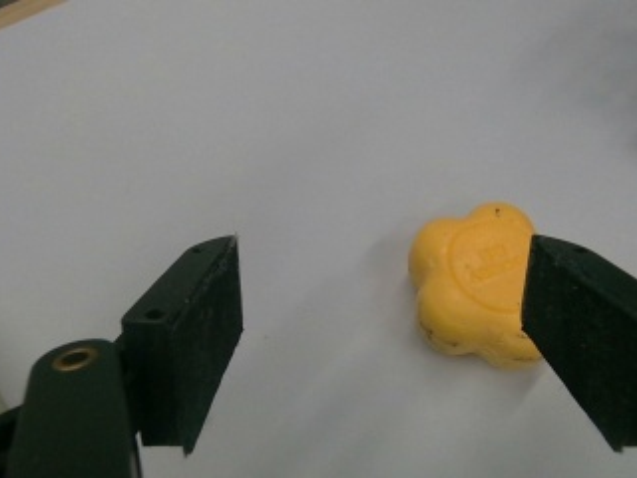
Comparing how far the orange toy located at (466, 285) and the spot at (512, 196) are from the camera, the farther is the spot at (512, 196).
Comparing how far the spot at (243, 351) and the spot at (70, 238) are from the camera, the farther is the spot at (70, 238).
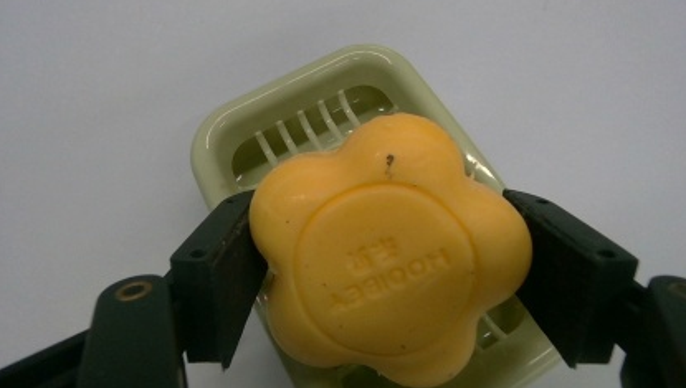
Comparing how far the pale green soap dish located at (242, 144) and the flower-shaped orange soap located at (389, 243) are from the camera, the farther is the pale green soap dish.
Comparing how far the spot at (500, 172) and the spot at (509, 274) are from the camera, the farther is the spot at (500, 172).
